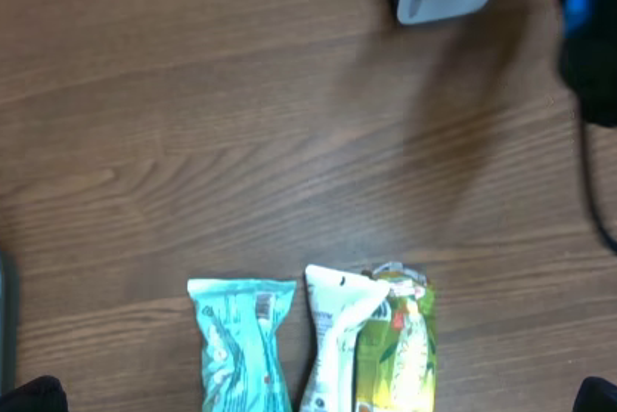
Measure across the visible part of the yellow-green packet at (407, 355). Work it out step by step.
Real size: about 6.0 cm
Endpoints: (357, 354), (435, 356)
Apparent size = sqrt((435 - 357)^2 + (356 - 354)^2) = 78 px
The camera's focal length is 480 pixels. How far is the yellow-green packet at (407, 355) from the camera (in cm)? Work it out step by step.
Depth = focal length * real size / apparent size = 480 * 6.0 / 78 = 36.9 cm
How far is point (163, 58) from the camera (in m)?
0.448
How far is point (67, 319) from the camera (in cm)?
40.6
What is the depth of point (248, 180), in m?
0.429
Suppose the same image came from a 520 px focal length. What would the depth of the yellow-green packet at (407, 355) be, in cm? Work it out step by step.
Depth = focal length * real size / apparent size = 520 * 6.0 / 78 = 40.0 cm
